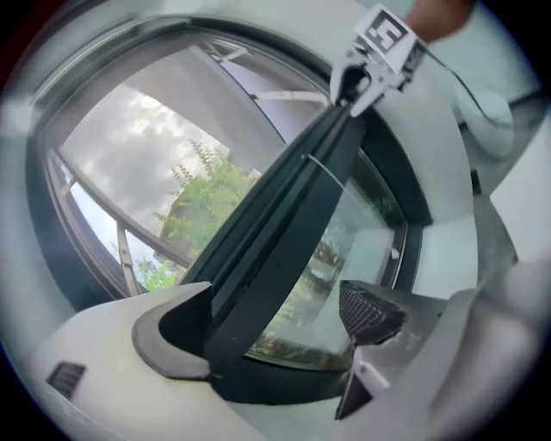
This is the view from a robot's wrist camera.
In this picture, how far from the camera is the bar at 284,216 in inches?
6.7
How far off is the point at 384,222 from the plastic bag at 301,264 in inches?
no plastic bag visible
